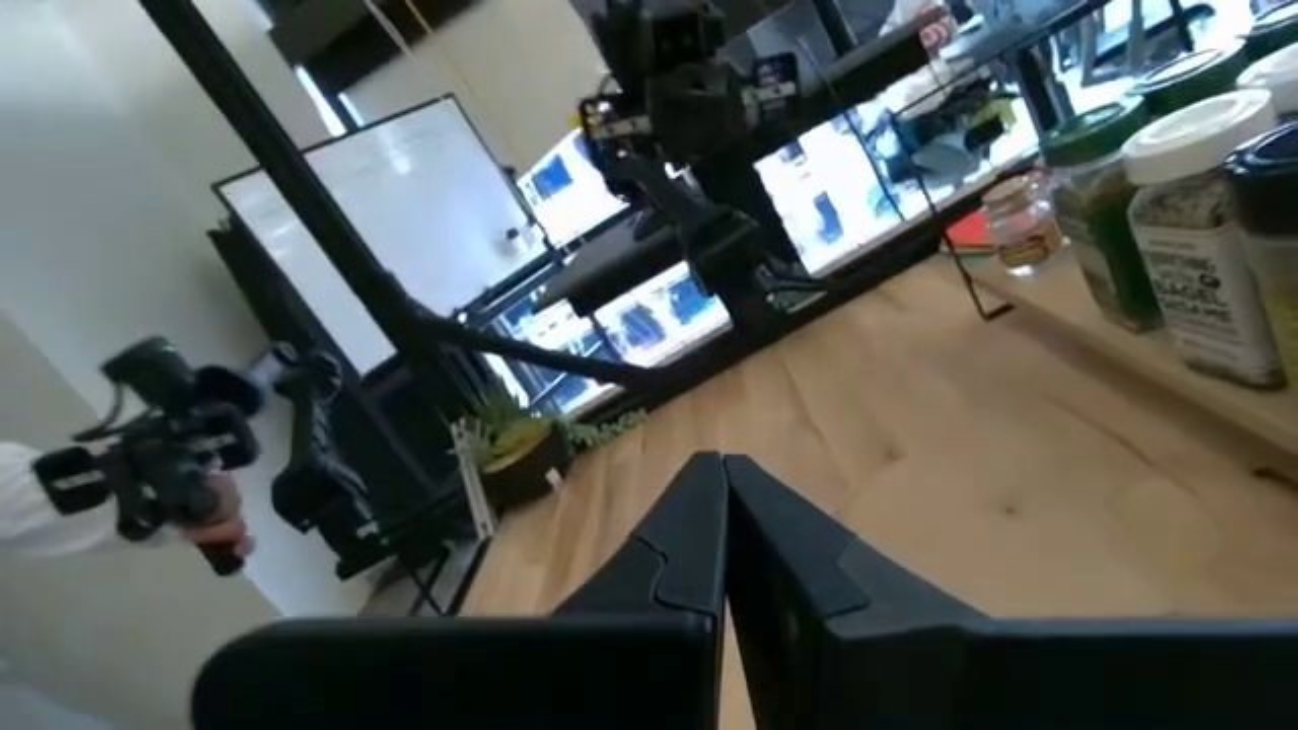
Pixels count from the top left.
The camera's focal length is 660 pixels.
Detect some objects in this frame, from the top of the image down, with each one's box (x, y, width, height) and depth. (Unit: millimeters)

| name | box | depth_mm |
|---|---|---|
| spice jar with green lid | [1134, 41, 115, 77] | 292 |
| spice jar with white lid | [1124, 89, 162, 300] | 246 |
| whiteboard | [215, 97, 331, 278] | 2838 |
| spice jar with green lid | [1042, 101, 120, 232] | 308 |
| small glass jar | [984, 174, 79, 104] | 451 |
| wooden spice rack | [969, 249, 329, 205] | 407 |
| potted green plant | [468, 383, 106, 132] | 711 |

